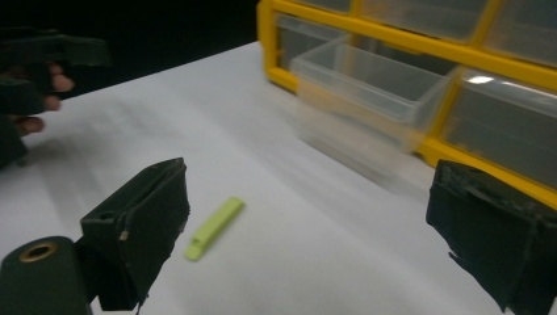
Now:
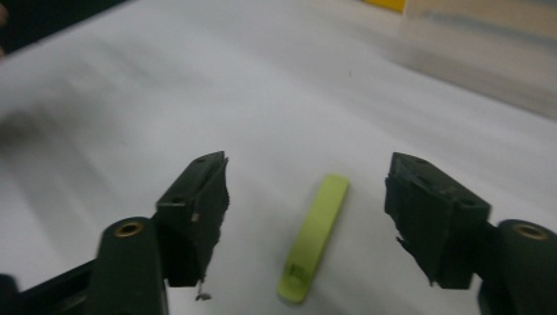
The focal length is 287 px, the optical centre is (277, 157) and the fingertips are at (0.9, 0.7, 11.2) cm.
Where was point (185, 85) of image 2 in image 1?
[166, 136]
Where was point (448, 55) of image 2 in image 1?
[332, 137]
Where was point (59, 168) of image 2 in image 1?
[73, 176]
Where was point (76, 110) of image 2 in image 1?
[93, 143]
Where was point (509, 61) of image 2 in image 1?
[363, 146]
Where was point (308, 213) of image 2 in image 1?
[211, 213]
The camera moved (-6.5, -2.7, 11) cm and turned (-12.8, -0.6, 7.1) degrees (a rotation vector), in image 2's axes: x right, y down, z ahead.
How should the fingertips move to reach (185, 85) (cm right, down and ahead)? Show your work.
Same point in image 1: (166, 136)
Lens distortion: small
Without the rotation = (166, 136) rotated by (12.8, 0.6, -7.1) degrees = (160, 84)
Disparity in x = 160 - 185 = -25 px
Pixels from centre = 160 - 277 = -117 px
Depth = (focal length * move right - pixels from centre * move ahead) / disparity = (287 * (-6.5) - (-117) * 11) / (-25) = (-1865.5 - (-1287)) / (-25) = -578.5 / (-25) = 23.1 cm
Right of the camera = (x - centre x) * depth / focal length = (185 - 277) * 23.1 / 287 = -7.4 cm
Down from the camera = (y - centre y) * depth / focal length = (85 - 157) * 23.1 / 287 = -5.8 cm
Offset = (right, down, depth) - fingertips = (-7.4, -5.8, 23.1) - (0.9, 0.7, 11.2) = (-8.3, -6.5, 11.9) cm
Between the fingers? no
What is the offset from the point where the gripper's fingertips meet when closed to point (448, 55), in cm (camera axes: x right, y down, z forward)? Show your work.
Same point in image 1: (332, 137)
Lens distortion: small
Without the rotation = (332, 137) rotated by (12.8, 0.6, -7.1) degrees = (331, 63)
Disparity in x = 331 - 448 = -117 px
Pixels from centre = 331 - 277 = 54 px
Depth = (focal length * move right - pixels from centre * move ahead) / disparity = (287 * (-6.5) - 54 * 11) / (-117) = (-1865.5 - 594) / (-117) = -2459.5 / (-117) = 21.0 cm
Right of the camera = (x - centre x) * depth / focal length = (448 - 277) * 21.0 / 287 = 12.5 cm
Down from the camera = (y - centre y) * depth / focal length = (55 - 157) * 21.0 / 287 = -7.5 cm
Offset = (right, down, depth) - fingertips = (12.5, -7.5, 21.0) - (0.9, 0.7, 11.2) = (11.6, -8.2, 9.8) cm
Between the fingers? no
